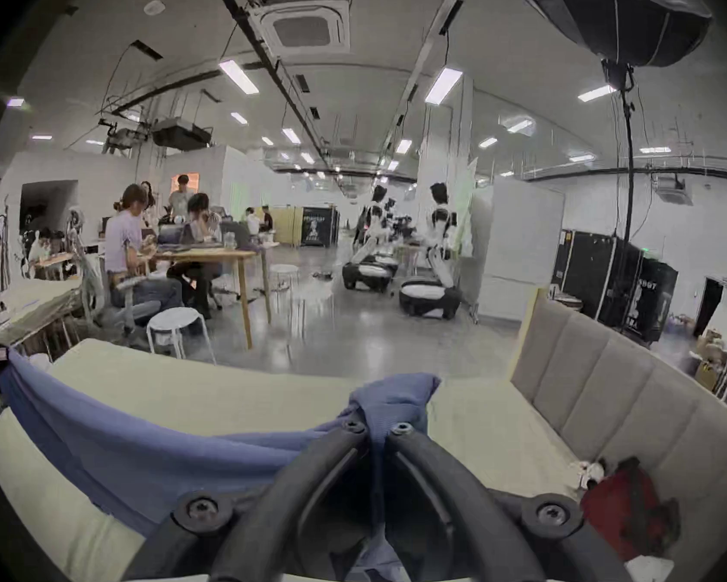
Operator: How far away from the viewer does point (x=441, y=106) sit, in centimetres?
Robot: 453.2 centimetres.
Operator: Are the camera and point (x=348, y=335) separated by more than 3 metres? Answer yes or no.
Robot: No.
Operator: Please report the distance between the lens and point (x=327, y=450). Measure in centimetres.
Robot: 7.2 centimetres.
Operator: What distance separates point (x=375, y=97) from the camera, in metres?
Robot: 4.915 metres.
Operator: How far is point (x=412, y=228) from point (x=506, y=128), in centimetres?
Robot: 541.7 centimetres.
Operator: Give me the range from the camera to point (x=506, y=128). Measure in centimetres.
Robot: 487.3 centimetres.
